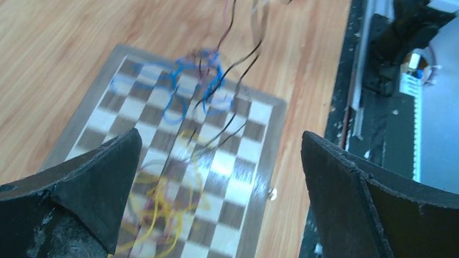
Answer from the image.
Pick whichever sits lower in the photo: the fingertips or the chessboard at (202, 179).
the chessboard at (202, 179)
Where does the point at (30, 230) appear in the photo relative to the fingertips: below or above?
below
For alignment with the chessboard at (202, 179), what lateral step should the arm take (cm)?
left: 2.5
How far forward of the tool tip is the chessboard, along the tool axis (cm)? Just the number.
7.7
